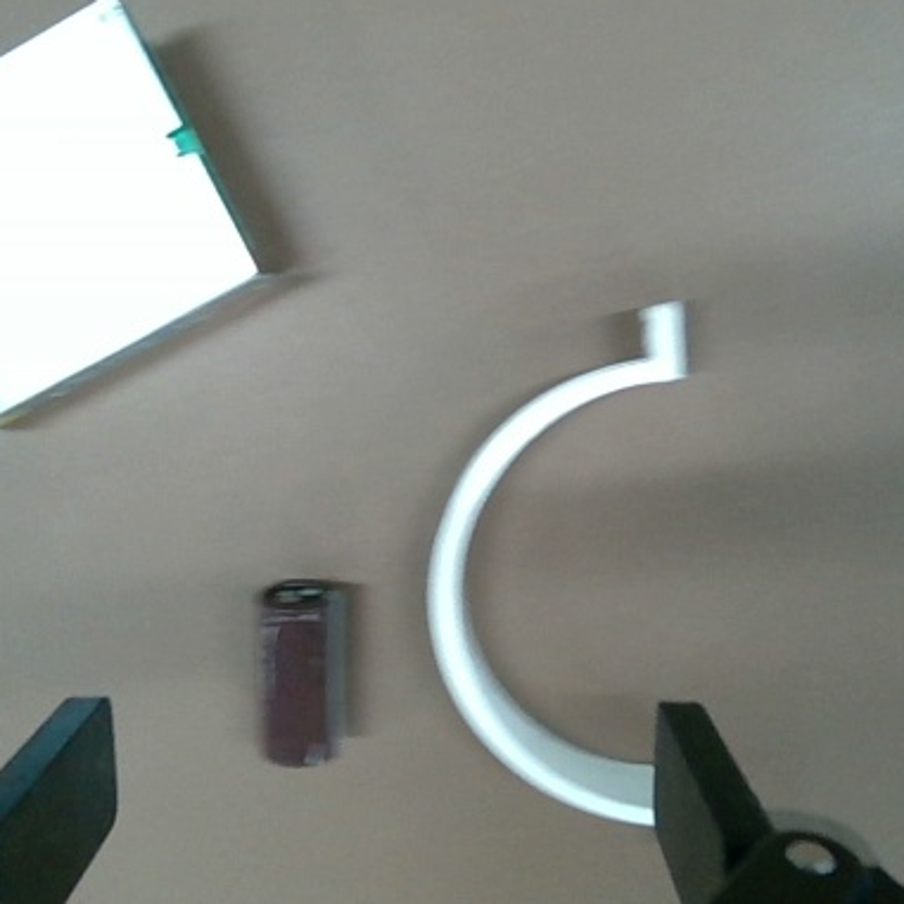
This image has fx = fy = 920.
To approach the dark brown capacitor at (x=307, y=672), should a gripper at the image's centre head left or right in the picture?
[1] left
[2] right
1
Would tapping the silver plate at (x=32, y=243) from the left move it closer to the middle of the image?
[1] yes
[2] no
1
